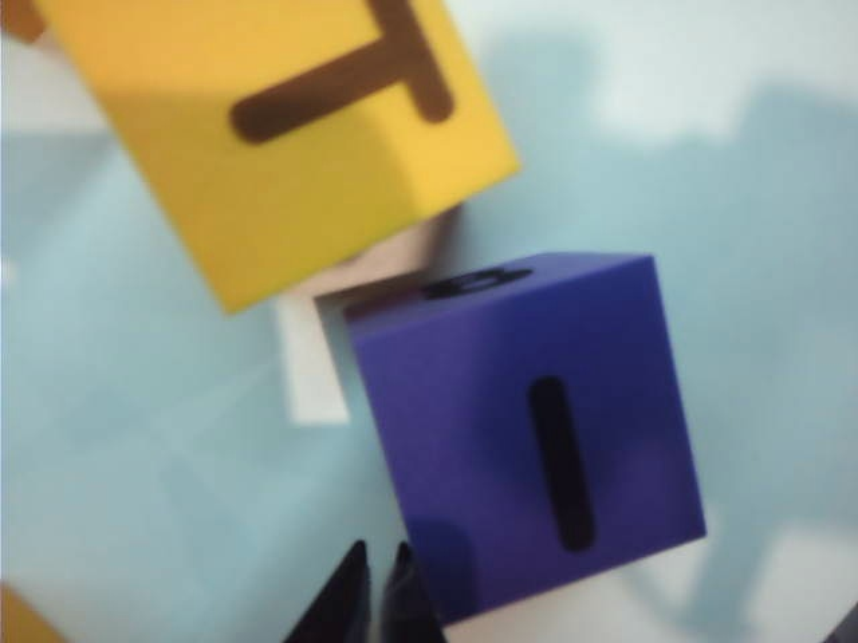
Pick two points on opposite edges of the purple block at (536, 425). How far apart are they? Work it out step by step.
Actual size ~ 5.0 cm
Opposite edges: (389, 468), (676, 385)
Apparent size = sqrt((676 - 389)**2 + (468 - 385)**2) = 299 px
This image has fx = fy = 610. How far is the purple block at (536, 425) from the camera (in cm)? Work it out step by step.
Distance = focal length * actual size / apparent size = 610 * 5.0 / 299 = 10.2 cm
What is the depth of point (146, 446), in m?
0.14
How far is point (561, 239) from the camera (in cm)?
14.7
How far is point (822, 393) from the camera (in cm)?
16.3
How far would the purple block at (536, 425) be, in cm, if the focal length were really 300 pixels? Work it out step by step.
Distance = focal length * actual size / apparent size = 300 * 5.0 / 299 = 5.0 cm
